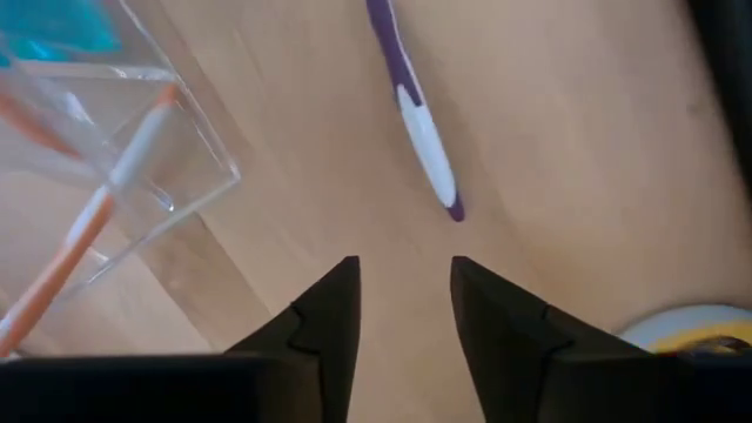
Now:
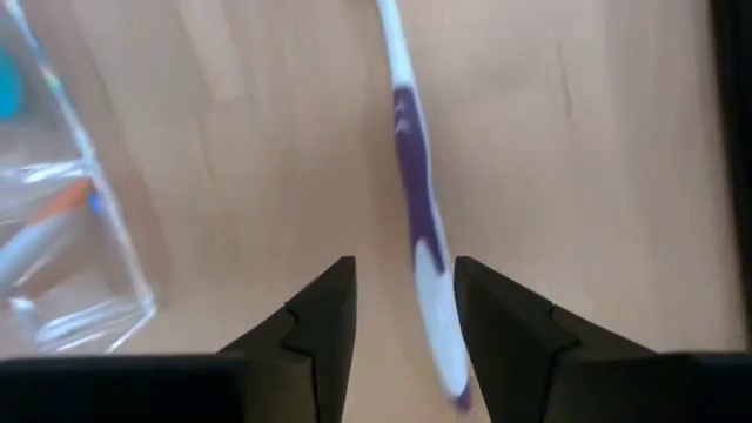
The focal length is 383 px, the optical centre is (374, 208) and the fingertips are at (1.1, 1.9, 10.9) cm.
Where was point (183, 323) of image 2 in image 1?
[261, 181]
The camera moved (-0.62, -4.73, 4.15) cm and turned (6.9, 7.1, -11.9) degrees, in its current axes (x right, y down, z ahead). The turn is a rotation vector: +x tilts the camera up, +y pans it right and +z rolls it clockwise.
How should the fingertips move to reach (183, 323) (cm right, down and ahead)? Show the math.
Match in image 1: (261, 181)
Lens distortion: small
With the camera's turn undone = (261, 181) rotated by (-6.9, -7.1, 11.9) degrees = (212, 198)
Disparity in y = 198 − 323 = -125 px
Pixels from centre = 198 − 208 = -10 px
Depth = (focal length × move down − pixels from centre × move ahead) ÷ disparity = (383 × (-4.73) − (-10) × 4.15) ÷ (-125) = (-1811.59 − (-41.5)) ÷ (-125) = -1770.09 ÷ (-125) = 14.2 cm
Right of the camera = (x − centre x) × depth ÷ focal length = (183 − 374) × 14.2 ÷ 383 = -7.1 cm
Down from the camera = (y − centre y) × depth ÷ focal length = (323 − 208) × 14.2 ÷ 383 = 4.3 cm
From the fingertips = (right, down, depth) − fingertips = (-7.1, 4.3, 14.2) − (1.1, 1.9, 10.9) = (-8.2, 2.4, 3.3) cm
Between the fingers? no
